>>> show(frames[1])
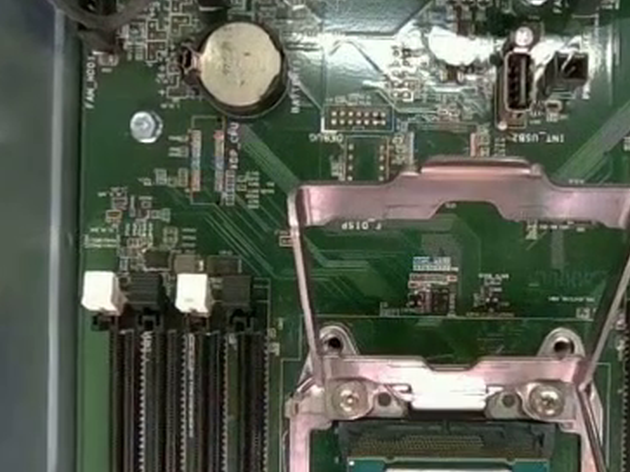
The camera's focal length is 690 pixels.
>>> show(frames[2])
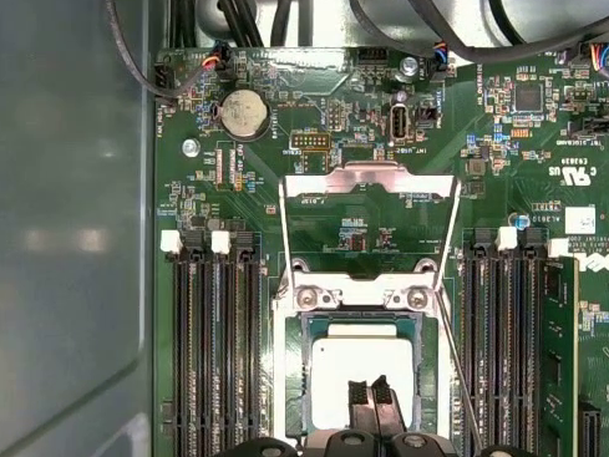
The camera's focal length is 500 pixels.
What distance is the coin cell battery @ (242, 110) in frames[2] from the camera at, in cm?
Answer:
20.8
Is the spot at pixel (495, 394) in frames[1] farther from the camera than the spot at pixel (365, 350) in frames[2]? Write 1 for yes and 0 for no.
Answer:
0
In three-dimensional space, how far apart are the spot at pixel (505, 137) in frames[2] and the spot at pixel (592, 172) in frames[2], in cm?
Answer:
4.0
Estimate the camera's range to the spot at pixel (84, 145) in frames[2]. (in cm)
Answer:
16.3
